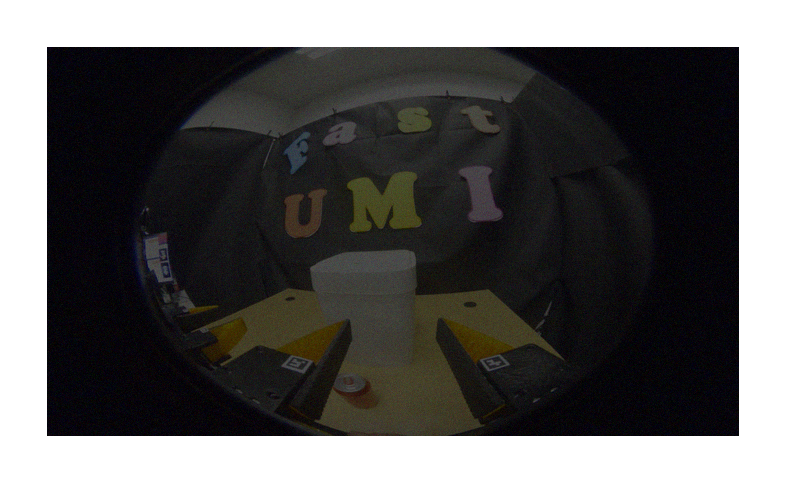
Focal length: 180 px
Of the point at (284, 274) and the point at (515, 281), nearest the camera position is the point at (515, 281).
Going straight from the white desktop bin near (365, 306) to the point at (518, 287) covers 77cm.
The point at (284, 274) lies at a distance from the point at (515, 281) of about 132cm.
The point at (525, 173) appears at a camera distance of 58cm.
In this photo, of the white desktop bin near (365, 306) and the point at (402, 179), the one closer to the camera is the white desktop bin near (365, 306).
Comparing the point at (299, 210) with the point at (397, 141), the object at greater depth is the point at (299, 210).
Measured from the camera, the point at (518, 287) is 67cm away.
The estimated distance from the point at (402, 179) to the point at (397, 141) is 27cm.
